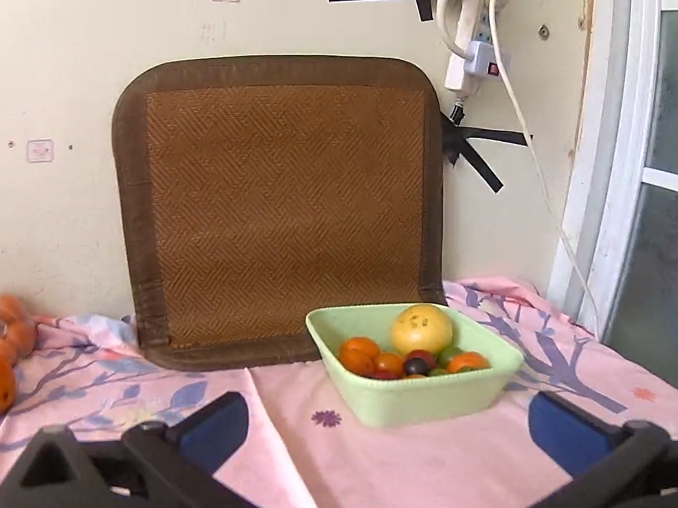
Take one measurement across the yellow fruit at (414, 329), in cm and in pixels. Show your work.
Actual span ≈ 6.4 cm
Edges: (391, 330), (452, 329)
Apparent span = √((452 − 391)² + (330 − 329)²) = 61 px
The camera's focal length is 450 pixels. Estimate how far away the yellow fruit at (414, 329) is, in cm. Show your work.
Distance from the camera = focal length × actual span / apparent span = 450 × 6.4 / 61 = 47.2 cm
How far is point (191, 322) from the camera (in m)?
0.474
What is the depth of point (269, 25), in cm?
41.9
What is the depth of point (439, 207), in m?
0.575
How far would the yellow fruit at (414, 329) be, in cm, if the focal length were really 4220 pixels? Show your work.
Distance from the camera = focal length × actual span / apparent span = 4220 × 6.4 / 61 = 442.8 cm
